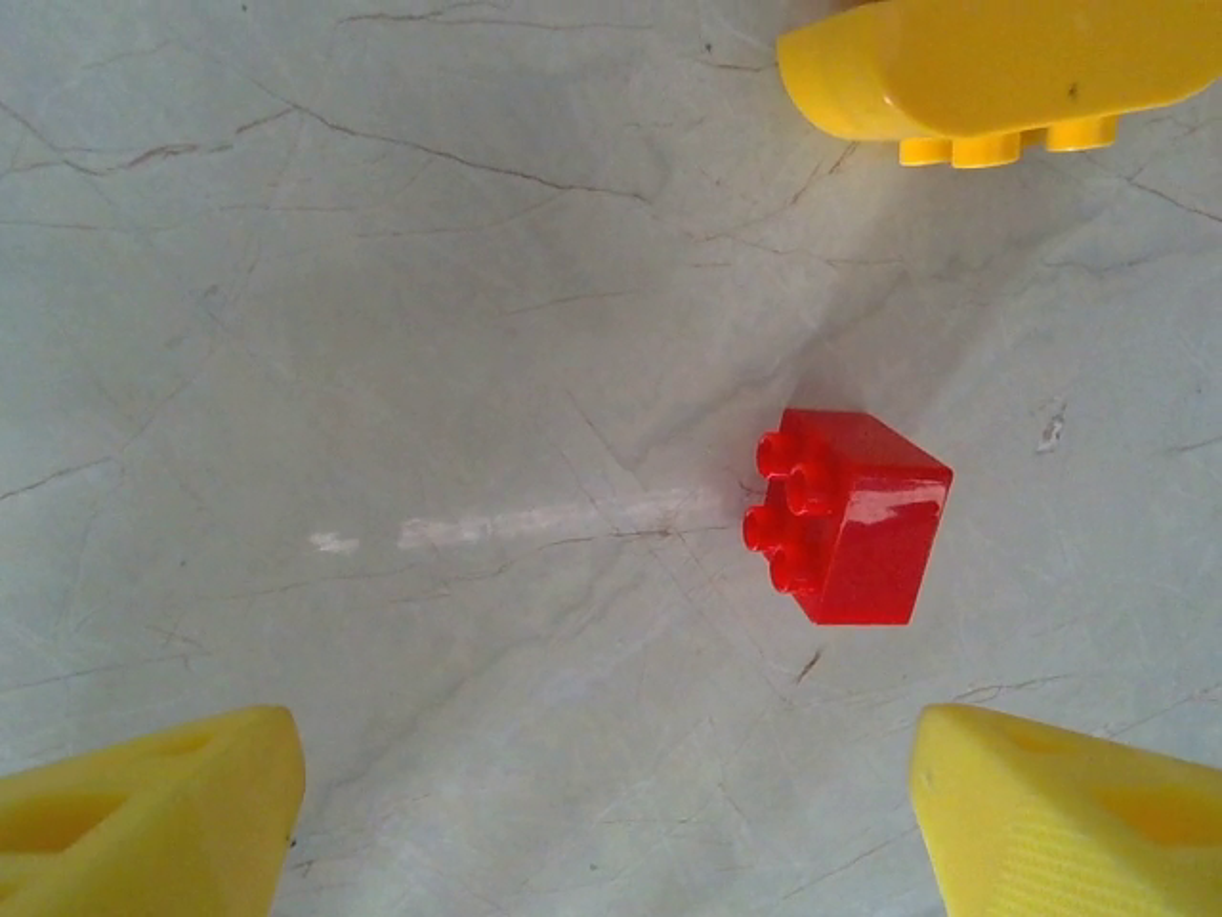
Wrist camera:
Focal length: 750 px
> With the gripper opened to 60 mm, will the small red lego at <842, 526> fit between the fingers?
Yes.
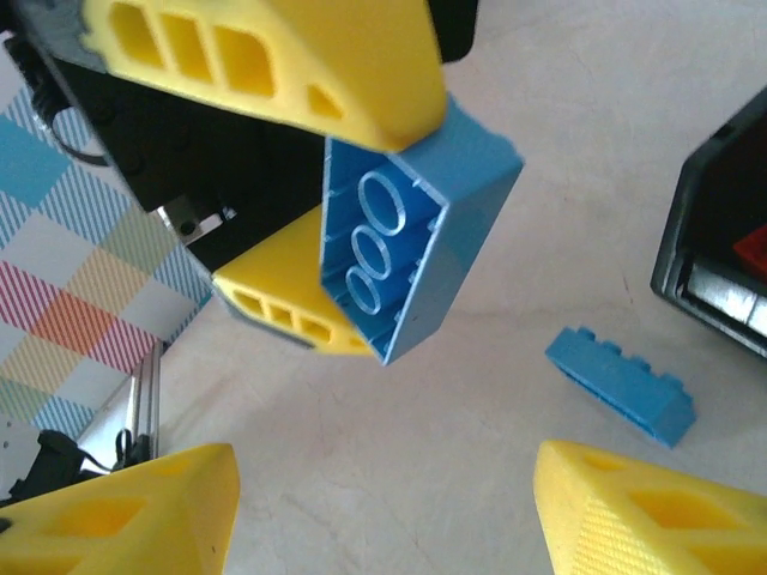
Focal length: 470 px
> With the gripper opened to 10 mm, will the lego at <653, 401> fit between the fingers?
No.
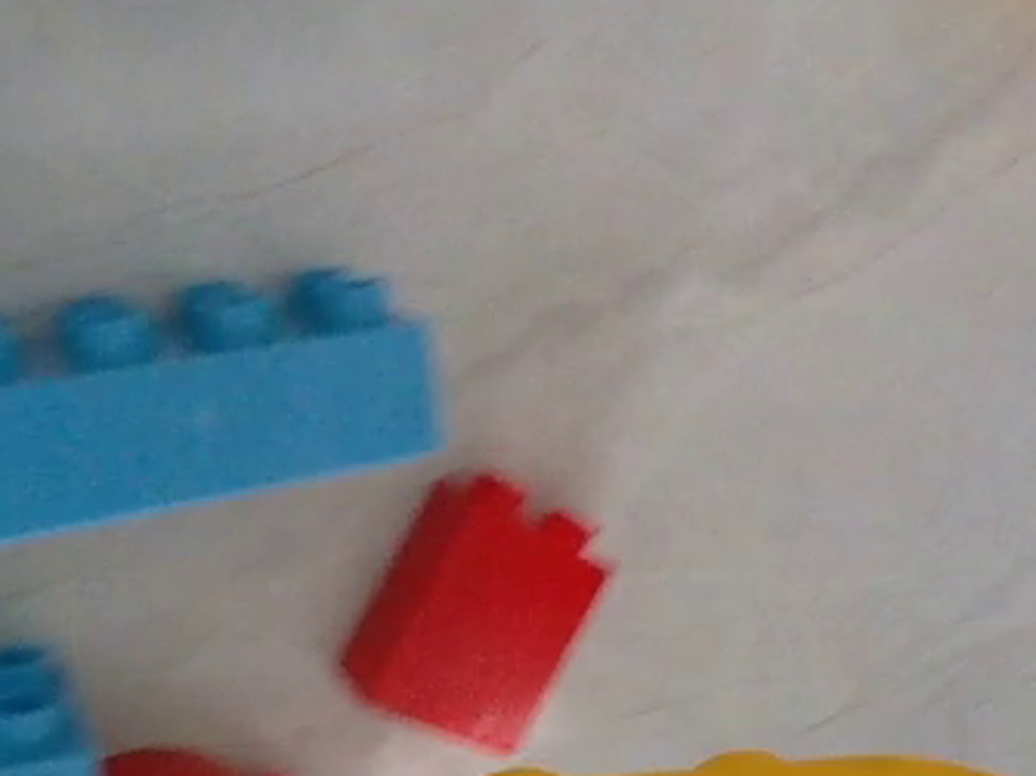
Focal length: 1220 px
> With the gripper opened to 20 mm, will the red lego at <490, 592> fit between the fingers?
No.
